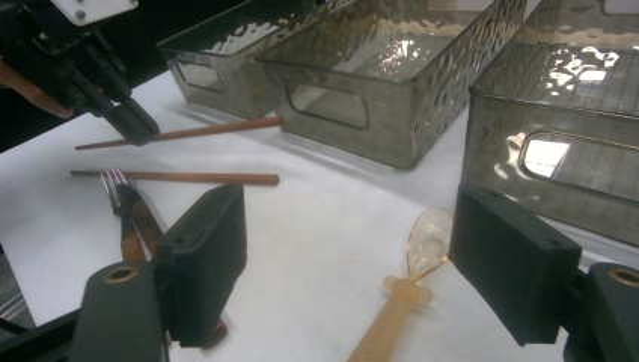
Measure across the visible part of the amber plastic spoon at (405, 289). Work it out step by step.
Actual size: about 2.7 cm
Opposite edges: (384, 280), (428, 299)
Size in pixels = sqrt((428 - 384)^2 + (299 - 280)^2) = 48 px
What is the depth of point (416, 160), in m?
0.26
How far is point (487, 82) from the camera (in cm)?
19.9
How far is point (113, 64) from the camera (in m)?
0.30
